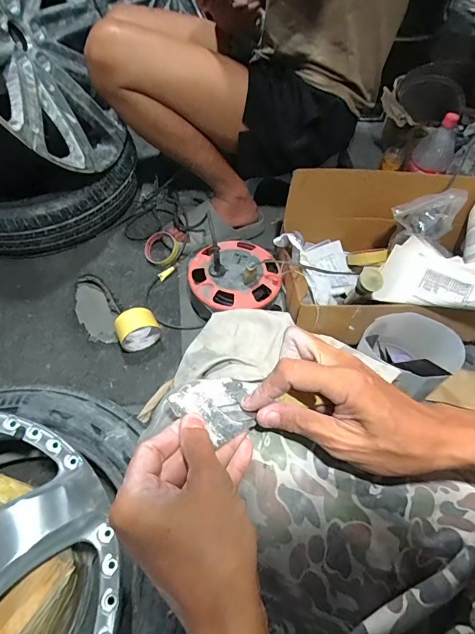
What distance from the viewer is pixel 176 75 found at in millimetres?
780

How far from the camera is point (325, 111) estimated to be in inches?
31.85

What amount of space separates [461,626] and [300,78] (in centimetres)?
86.6

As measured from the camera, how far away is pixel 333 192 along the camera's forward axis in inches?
35.11

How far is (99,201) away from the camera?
0.970 m

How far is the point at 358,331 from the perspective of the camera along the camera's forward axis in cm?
82.7

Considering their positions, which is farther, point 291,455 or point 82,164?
point 82,164

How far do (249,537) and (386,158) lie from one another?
1.187 meters

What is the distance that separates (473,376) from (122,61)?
0.962 meters

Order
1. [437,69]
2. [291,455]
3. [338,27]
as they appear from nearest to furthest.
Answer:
[291,455]
[338,27]
[437,69]

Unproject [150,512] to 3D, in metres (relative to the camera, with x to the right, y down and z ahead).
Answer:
(-0.049, 0.110, 0.224)

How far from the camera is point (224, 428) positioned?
0.298 m

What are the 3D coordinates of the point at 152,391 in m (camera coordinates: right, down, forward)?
(-0.172, 0.151, 0.807)

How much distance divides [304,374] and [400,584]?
0.198 m

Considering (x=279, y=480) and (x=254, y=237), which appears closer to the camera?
(x=279, y=480)

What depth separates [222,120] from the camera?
83.0cm

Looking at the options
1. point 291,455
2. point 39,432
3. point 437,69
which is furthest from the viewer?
point 437,69

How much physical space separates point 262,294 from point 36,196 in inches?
22.30

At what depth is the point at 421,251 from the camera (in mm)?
818

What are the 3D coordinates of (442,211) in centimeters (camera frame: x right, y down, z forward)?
(44.7, -22.9, 87.9)

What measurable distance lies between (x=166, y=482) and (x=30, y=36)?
3.313 feet

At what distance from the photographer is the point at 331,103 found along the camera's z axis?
0.805m
